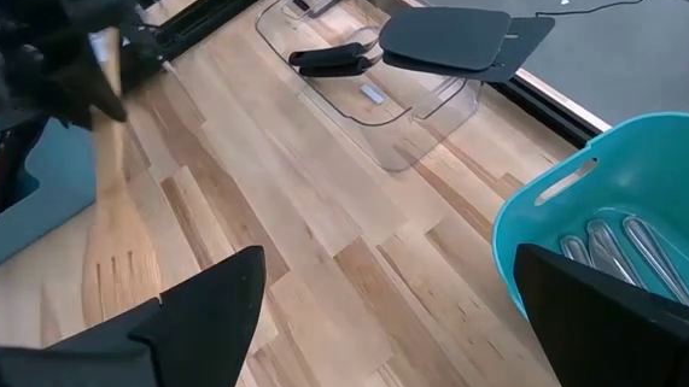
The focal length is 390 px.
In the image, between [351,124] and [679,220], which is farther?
[351,124]

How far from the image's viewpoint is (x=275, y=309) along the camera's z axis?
1.376 feet

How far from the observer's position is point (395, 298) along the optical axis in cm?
38.9

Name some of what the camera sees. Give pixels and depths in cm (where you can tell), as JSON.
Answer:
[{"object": "clear bin", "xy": [365, 95]}, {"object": "teal tub", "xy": [594, 204], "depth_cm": 35.4}, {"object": "black turner", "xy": [450, 41], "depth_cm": 36.8}]

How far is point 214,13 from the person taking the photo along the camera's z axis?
68.9 cm

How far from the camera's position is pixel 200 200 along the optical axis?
20.34 inches

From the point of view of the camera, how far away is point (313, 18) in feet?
2.05

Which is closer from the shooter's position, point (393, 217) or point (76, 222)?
point (393, 217)

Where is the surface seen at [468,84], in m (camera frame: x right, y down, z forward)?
(0.155, -0.135, 0.479)

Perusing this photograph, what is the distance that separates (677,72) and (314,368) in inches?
63.63

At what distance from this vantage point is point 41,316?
1.635ft

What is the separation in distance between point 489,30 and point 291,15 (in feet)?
1.28

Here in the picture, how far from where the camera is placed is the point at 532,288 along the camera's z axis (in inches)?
3.77

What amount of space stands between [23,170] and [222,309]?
57.1 centimetres

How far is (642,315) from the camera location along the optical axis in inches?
2.53

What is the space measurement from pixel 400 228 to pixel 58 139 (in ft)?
1.43

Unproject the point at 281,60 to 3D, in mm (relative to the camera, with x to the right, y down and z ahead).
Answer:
(-95, -202, 598)

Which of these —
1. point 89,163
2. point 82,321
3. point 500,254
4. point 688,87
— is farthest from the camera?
point 688,87
